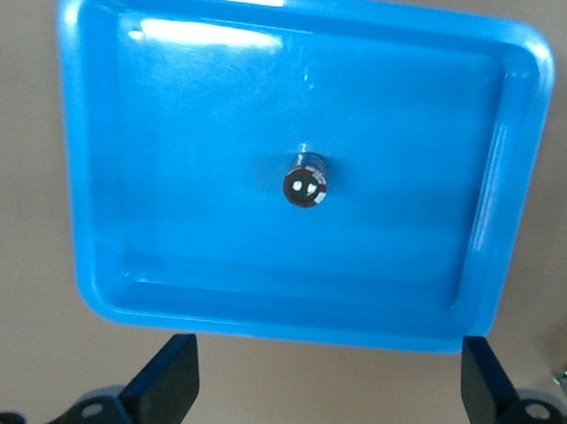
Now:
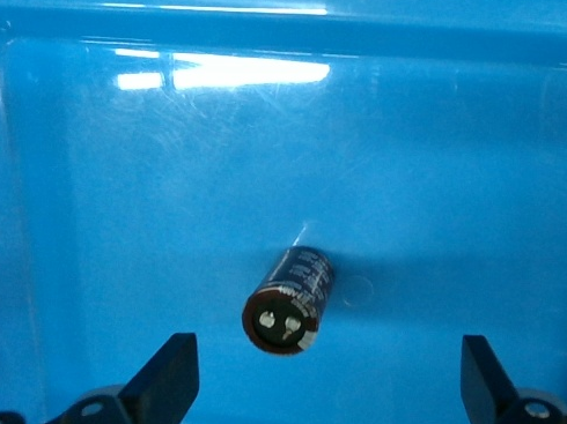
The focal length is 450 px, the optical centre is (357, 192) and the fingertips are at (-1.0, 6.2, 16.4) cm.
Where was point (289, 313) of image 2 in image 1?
[310, 182]
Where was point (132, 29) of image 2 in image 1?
[212, 11]
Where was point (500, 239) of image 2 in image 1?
[426, 151]
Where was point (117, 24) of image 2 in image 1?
[203, 7]
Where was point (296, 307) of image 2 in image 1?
[315, 178]
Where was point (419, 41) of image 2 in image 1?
[387, 32]
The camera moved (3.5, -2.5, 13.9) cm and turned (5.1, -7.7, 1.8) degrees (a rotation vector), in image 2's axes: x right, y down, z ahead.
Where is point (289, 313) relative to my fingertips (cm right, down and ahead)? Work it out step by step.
Match in image 1: (310, 182)
Lens distortion: small
With the camera's turn undone = (310, 182) rotated by (-5.1, 7.7, -1.8) degrees = (371, 223)
Shift in y = 223 - 313 = -90 px
Pixels from centre = 223 - 192 = 31 px
Depth = (focal length * move down - pixels from centre * move ahead) / shift = (450 * (-2.5) - 31 * 13.9) / (-90) = (-1125 - 430.9) / (-90) = -1555.9 / (-90) = 17.3 cm
Right of the camera = (x - centre x) * depth / focal length = (289 - 357) * 17.3 / 450 = -2.6 cm
Down from the camera = (y - centre y) * depth / focal length = (313 - 192) * 17.3 / 450 = 4.7 cm
From the fingertips = (right, down, depth) - fingertips = (-2.6, 4.7, 17.3) - (-1.0, 6.2, 16.4) = (-1.6, -1.5, 0.9) cm
Would the fingertips close on that exact spot? maybe
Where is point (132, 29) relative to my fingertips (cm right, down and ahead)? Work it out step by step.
Match in image 1: (212, 11)
Lens distortion: small
With the camera's turn undone = (212, 11) rotated by (-5.1, 7.7, -1.8) degrees = (275, 65)
Shift in x = 275 - 132 = 143 px
Pixels from centre = 275 - 357 = -82 px
Depth = (focal length * move right - pixels from centre * move ahead) / shift = (450 * 3.5 - (-82) * 13.9) / 143 = (1575 - (-1139.8)) / 143 = 2714.8 / 143 = 19.0 cm
Right of the camera ≈ -9.6 cm
Down from the camera ≈ -7.0 cm
From the fingertips = (right, down, depth) - fingertips = (-9.6, -7.0, 19.0) - (-1.0, 6.2, 16.4) = (-8.6, -13.2, 2.6) cm
Would the fingertips close on that exact spot? no
